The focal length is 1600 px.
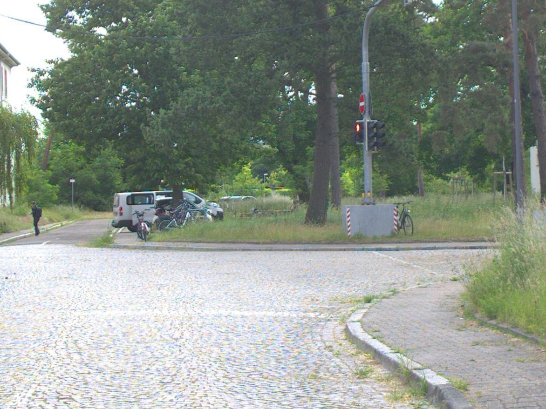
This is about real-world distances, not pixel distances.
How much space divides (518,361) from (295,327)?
549 centimetres

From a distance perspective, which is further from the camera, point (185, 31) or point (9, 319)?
point (185, 31)

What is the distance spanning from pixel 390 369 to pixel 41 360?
3257 mm

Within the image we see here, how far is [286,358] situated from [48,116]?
6267 cm

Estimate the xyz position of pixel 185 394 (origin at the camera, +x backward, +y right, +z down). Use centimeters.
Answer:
(-1217, -67, 144)

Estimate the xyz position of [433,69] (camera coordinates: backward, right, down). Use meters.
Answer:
(-48.38, 4.82, -4.05)

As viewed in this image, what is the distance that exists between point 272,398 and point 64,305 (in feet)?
34.7

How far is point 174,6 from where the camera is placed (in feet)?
208

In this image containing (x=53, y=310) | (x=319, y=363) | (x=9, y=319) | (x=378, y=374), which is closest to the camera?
(x=378, y=374)

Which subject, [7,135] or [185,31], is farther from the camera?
[7,135]

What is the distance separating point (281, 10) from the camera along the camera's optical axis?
49059 millimetres

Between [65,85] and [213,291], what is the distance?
42.5 meters

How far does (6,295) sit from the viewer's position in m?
24.7

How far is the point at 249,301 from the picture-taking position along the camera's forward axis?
22.3 m

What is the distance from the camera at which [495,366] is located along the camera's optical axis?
13.0 m

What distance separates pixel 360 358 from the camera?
15044 mm

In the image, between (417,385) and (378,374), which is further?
(378,374)

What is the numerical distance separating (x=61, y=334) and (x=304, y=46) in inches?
1317

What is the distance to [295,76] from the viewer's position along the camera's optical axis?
48703 mm

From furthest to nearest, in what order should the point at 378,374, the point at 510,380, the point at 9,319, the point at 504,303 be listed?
the point at 9,319
the point at 504,303
the point at 378,374
the point at 510,380

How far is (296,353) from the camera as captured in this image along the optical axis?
50.9 ft

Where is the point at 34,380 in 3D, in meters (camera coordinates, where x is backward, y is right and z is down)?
(-13.08, -1.97, 1.45)

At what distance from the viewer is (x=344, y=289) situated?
25.1 meters
